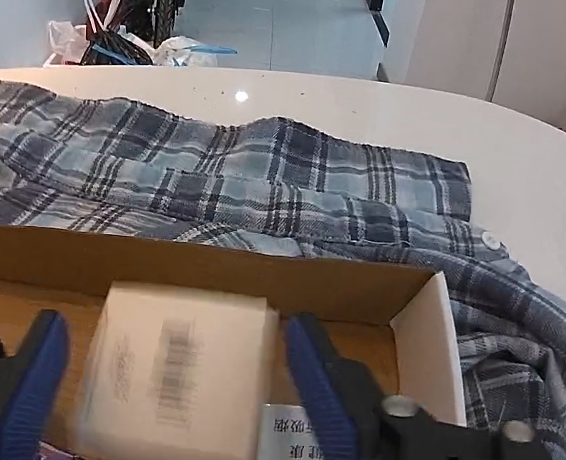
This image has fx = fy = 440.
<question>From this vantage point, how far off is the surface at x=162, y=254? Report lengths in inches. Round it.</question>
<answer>6 in</answer>
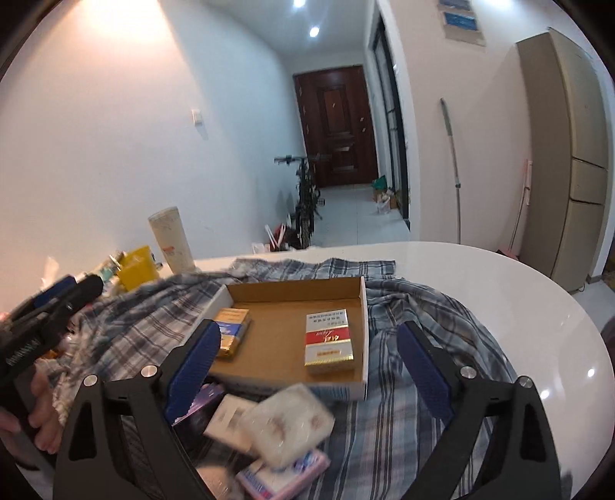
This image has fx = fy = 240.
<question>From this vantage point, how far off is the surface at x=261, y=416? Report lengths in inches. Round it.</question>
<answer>6 in</answer>
